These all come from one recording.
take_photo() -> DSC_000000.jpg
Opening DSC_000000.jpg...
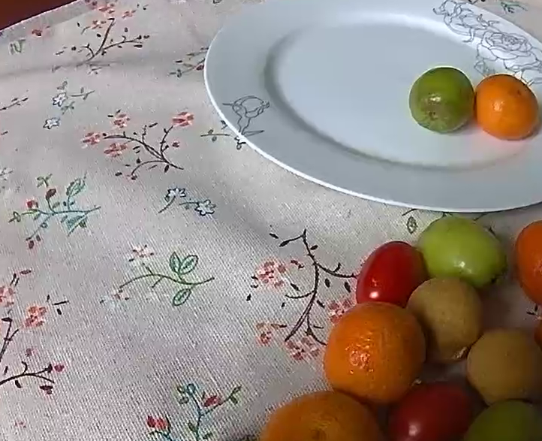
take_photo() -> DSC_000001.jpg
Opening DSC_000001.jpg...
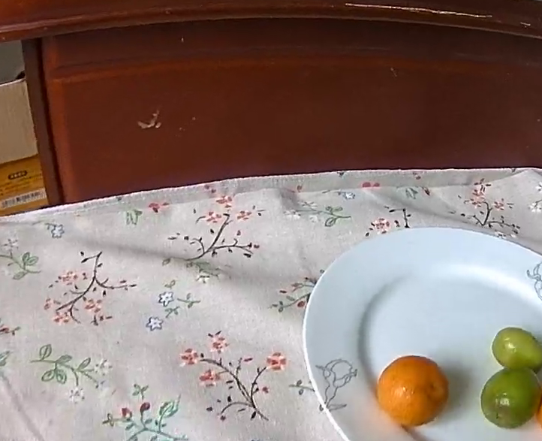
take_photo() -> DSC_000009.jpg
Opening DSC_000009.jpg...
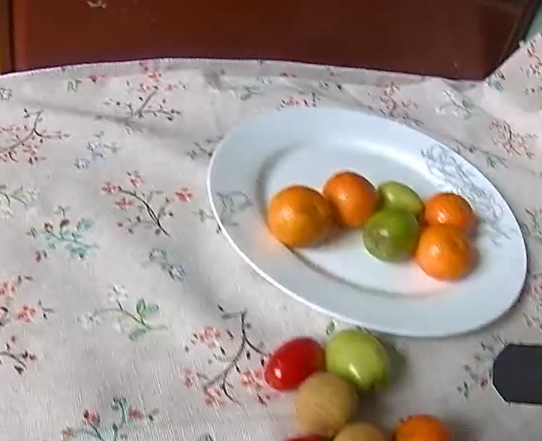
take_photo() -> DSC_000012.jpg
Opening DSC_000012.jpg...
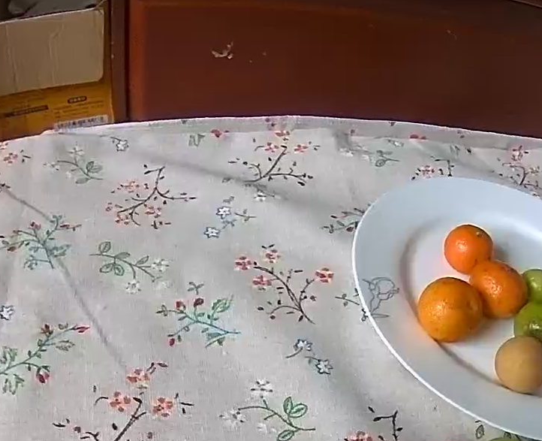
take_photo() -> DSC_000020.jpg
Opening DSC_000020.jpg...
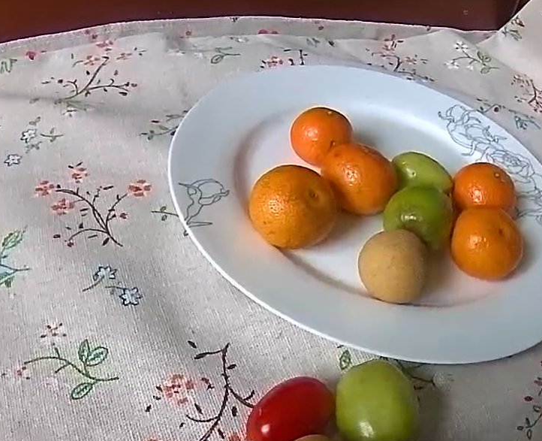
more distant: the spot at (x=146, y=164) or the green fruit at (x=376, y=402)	spot at (x=146, y=164)
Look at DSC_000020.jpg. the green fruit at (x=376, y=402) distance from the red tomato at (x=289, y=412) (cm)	2.7
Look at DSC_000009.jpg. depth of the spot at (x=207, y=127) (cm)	38.9
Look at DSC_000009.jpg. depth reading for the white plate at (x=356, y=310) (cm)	27.1
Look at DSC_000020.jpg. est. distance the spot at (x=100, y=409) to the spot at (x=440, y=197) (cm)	15.9
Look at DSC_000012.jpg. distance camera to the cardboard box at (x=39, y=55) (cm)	45.9
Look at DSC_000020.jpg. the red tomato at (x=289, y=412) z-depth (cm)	16.4
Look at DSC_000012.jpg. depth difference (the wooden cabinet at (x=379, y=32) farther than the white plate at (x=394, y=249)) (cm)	5.0
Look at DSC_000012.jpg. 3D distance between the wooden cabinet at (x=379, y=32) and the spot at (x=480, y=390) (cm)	24.7
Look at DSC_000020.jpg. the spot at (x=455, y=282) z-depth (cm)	22.8
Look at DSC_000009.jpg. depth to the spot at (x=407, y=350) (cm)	26.9
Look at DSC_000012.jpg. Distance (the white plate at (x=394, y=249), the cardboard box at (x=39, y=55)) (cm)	35.4
